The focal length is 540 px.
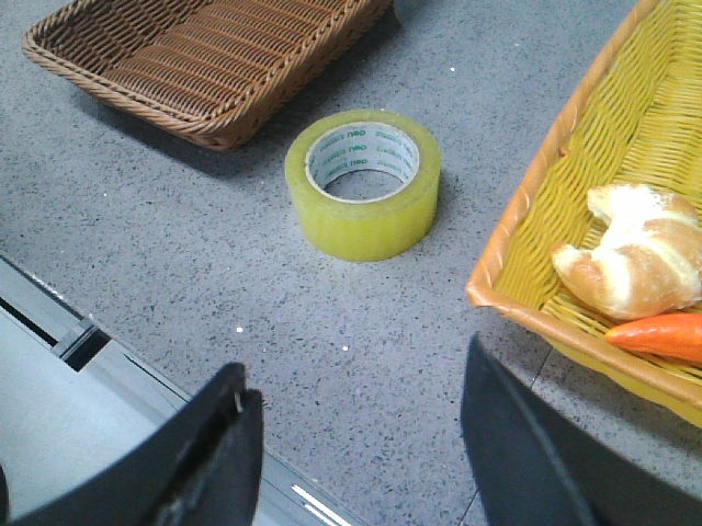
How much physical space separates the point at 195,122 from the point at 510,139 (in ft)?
0.834

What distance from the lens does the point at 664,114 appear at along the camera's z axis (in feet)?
1.449

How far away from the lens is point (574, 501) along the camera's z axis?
6.4cm

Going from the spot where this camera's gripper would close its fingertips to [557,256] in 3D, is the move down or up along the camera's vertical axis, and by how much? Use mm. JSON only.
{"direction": "up", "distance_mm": 28}

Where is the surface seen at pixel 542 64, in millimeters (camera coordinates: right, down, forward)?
(182, -174, 509)

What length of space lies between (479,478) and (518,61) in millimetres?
485

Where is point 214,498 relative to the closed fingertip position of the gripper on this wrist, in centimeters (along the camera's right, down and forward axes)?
(-2.4, 0.7, -3.1)

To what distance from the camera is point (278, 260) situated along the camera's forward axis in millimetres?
398

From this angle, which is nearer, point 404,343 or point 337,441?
point 337,441

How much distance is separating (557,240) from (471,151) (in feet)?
0.429

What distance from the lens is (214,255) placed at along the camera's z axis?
0.404m

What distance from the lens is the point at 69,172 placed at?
46.8cm

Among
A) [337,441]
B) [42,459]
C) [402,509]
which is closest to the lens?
[402,509]

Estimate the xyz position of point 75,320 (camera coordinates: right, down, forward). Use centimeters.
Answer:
(-19.0, 4.9, 38.0)

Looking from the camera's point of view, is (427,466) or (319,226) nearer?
(427,466)

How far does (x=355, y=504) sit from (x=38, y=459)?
1.129m

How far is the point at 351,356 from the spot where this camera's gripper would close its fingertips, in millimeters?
234

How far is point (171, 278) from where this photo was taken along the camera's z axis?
1.294 feet

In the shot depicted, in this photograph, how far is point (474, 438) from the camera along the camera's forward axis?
106 mm

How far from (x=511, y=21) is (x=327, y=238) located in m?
0.336

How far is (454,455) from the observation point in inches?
12.10

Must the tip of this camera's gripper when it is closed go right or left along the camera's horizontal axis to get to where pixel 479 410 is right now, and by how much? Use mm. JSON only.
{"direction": "right", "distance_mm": 22}

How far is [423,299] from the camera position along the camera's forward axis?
1.211ft

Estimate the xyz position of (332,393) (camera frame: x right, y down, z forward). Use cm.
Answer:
(-0.9, 8.9, 33.4)

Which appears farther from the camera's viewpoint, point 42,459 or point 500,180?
point 42,459

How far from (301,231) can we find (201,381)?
13.2 centimetres

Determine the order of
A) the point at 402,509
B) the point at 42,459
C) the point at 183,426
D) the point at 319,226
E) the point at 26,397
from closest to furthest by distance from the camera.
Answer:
1. the point at 183,426
2. the point at 402,509
3. the point at 319,226
4. the point at 42,459
5. the point at 26,397
